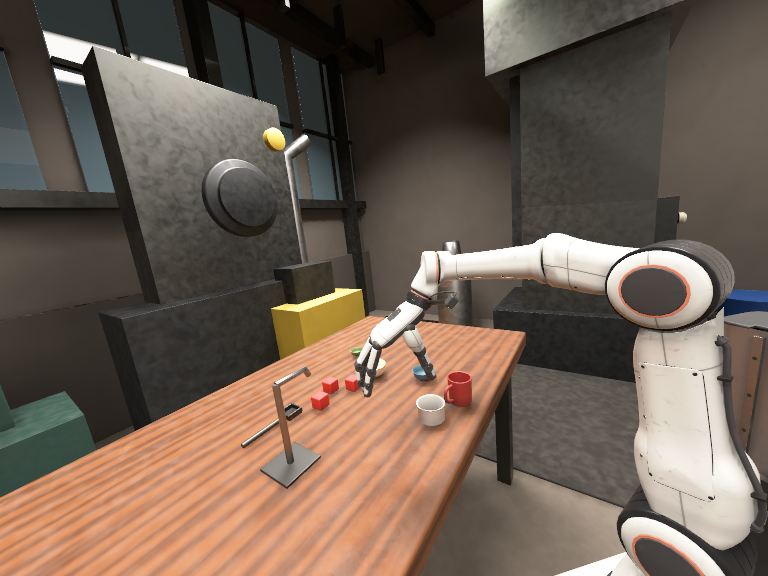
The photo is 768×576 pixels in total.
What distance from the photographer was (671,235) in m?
2.622

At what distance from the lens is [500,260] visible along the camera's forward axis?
51.4cm

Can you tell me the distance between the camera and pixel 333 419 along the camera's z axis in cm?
92.1

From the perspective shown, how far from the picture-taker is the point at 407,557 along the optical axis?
1.685 feet

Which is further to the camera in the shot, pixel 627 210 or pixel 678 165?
pixel 678 165

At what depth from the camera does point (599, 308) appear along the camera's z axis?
2.425 meters

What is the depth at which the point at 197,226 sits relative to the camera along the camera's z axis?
2067mm

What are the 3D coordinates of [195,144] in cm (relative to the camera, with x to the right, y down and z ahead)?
(-133.4, -101.6, 204.4)

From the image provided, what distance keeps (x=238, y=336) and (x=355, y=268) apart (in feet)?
9.310

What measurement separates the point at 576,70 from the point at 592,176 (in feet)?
2.603

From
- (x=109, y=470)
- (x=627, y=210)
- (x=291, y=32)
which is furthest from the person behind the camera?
(x=291, y=32)

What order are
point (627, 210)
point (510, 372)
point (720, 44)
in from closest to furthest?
point (510, 372) < point (627, 210) < point (720, 44)

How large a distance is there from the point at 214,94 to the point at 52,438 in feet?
7.513

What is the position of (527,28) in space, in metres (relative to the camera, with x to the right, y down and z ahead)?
(1.098, -1.986, 2.210)

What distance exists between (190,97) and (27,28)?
1286 millimetres

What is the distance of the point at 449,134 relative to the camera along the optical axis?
395.2 centimetres

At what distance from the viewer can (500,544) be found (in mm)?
1289

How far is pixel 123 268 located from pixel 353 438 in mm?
2809

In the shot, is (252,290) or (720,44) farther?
(720,44)

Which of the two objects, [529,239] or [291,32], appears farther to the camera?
[291,32]

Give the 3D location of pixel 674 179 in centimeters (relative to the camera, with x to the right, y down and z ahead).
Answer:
(286.4, -107.0, 284.6)

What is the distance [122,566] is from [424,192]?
14.465 ft

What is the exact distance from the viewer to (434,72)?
3.886m
